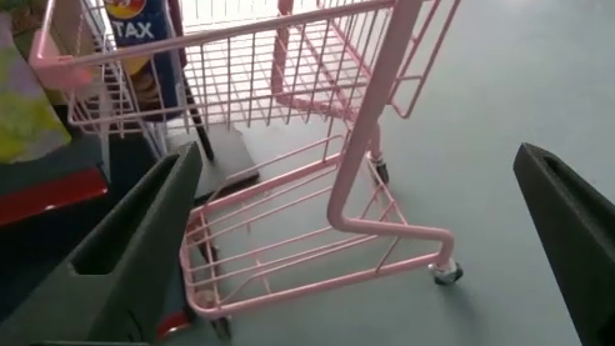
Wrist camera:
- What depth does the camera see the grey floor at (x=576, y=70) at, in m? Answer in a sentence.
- The camera is separated from the grey floor at (x=576, y=70) by 1.566 m.
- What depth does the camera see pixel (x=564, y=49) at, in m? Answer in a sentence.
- Measured from the camera, pixel (x=564, y=49) is 1.662 m away.
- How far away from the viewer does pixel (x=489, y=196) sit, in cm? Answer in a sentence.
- The range from the camera to pixel (x=489, y=196) is 119.2 cm.
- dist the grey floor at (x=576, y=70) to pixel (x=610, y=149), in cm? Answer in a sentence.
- A string stretched from the grey floor at (x=576, y=70) to pixel (x=610, y=149) would measure 42.4 cm.
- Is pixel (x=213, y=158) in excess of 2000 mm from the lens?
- No.
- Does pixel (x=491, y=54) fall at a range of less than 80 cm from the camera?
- No.
